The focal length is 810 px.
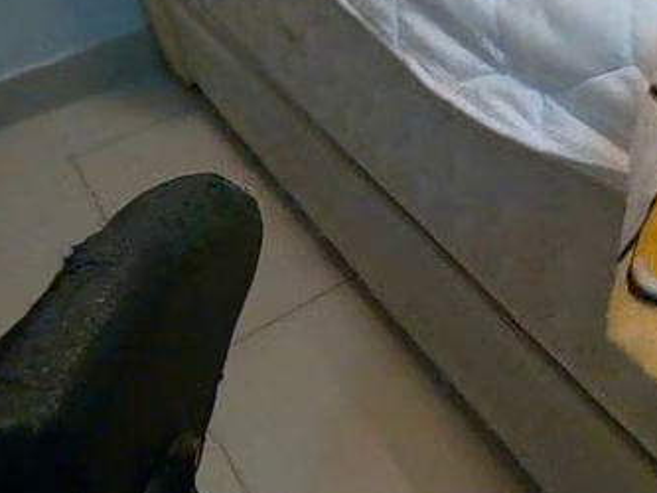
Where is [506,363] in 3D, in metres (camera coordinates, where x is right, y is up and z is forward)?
(0.164, -0.109, 0.742)

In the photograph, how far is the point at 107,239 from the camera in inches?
3.28

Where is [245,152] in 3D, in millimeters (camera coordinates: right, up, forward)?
(-137, 157, 1374)

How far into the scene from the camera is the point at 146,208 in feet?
0.30

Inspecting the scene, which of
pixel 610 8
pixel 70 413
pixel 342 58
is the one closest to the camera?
pixel 70 413

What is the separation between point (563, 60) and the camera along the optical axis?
20.15 inches

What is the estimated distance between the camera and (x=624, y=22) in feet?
1.56

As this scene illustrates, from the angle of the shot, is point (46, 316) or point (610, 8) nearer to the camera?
point (46, 316)

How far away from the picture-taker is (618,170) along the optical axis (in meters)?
0.46

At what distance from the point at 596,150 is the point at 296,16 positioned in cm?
45.6

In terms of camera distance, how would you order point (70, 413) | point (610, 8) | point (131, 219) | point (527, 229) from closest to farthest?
point (70, 413) < point (131, 219) < point (610, 8) < point (527, 229)

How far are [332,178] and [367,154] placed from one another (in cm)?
14.9

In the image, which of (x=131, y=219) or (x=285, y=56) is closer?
(x=131, y=219)

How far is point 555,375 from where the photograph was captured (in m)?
0.65

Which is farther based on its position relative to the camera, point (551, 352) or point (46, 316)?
point (551, 352)

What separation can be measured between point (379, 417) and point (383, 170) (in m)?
0.32

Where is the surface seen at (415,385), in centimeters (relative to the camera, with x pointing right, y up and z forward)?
(10.6, -16.8, 99.1)

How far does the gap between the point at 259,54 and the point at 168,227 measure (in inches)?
38.69

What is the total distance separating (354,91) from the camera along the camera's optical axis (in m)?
0.79

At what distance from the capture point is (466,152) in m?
0.62

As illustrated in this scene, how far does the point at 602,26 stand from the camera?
1.591ft

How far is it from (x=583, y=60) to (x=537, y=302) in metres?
0.21
